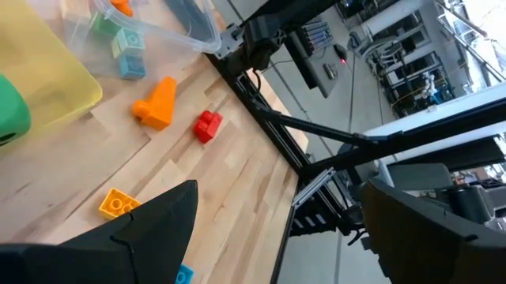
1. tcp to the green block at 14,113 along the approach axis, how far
0.129 m
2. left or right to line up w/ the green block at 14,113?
Left
